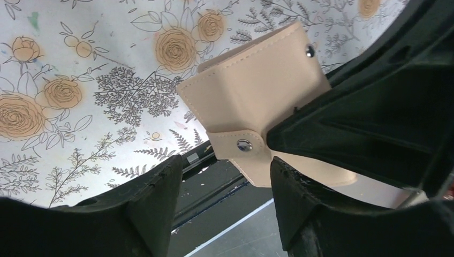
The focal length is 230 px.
Query: Estimate the distance from the fingertips to the small tan folding card holder located at <260, 80>. In mm, please. Leave out the unit.
Result: 56
